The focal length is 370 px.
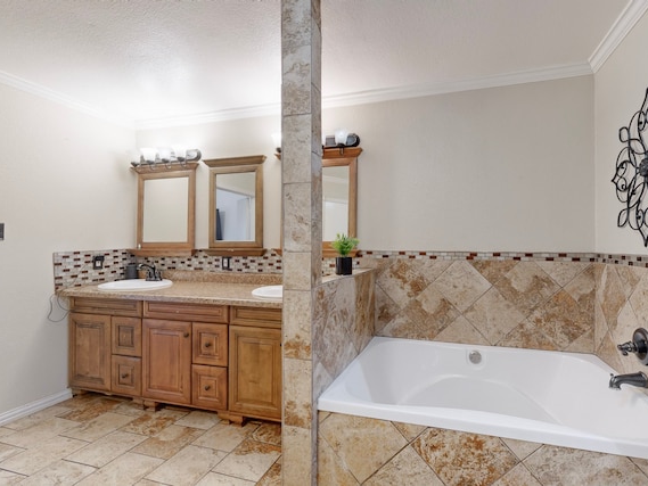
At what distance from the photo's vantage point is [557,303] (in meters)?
2.53

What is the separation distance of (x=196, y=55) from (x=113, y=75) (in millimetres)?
749

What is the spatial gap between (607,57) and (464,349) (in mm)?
2032

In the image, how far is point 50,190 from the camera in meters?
2.81

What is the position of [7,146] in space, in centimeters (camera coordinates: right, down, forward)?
(-221, -67, 252)

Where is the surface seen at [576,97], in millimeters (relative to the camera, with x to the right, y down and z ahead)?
(1687, -974, 2495)

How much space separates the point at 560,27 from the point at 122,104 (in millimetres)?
3195

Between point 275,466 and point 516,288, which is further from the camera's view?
point 516,288

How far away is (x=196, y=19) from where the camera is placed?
195 cm

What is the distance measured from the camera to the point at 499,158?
2630mm

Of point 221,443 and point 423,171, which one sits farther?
point 423,171

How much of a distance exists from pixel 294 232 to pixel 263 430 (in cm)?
159

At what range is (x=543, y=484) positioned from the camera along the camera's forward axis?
4.71ft

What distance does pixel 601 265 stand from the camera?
2357 millimetres

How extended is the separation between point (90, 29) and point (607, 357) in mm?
3595

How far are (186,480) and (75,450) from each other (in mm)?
817

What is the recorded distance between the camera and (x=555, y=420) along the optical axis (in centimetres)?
224

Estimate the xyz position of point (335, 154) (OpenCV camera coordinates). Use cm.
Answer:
(9, -71, 293)

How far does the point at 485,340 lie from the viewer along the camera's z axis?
2.67m

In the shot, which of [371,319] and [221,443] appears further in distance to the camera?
[371,319]

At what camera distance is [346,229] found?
293cm
